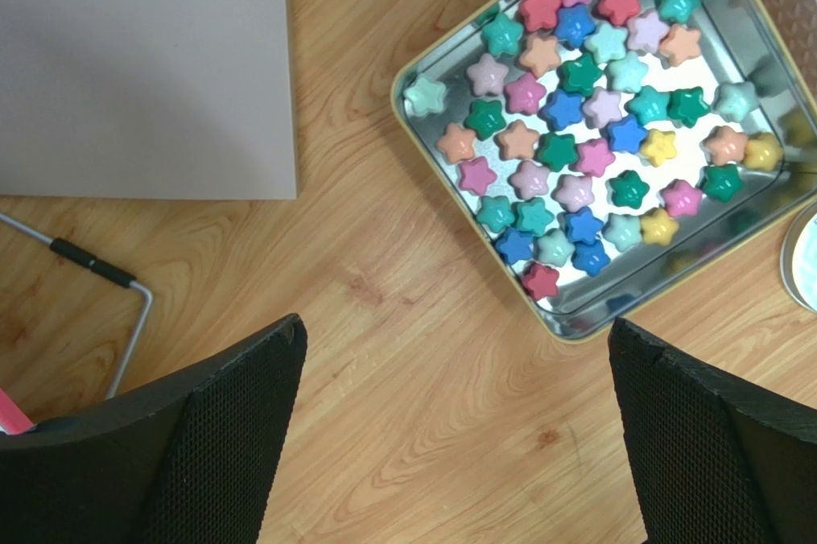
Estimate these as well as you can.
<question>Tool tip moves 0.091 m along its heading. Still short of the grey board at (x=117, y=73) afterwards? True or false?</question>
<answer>true</answer>
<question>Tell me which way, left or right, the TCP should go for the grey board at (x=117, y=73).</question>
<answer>left</answer>
